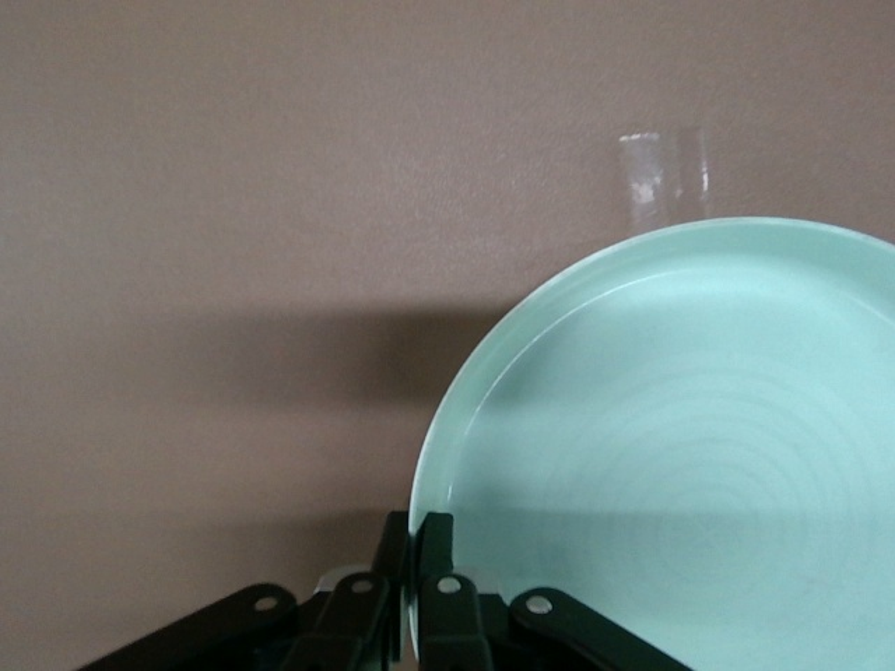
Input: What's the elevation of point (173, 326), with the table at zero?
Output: 0.0 cm
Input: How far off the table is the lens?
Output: 15.6 cm
